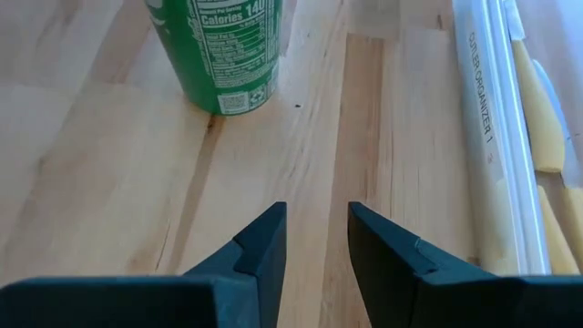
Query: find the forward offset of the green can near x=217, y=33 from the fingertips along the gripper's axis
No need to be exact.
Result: 0.04m
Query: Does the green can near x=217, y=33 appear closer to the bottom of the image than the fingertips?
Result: No
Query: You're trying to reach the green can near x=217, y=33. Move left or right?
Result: Left
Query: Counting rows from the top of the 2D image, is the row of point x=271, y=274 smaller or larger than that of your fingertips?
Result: Larger
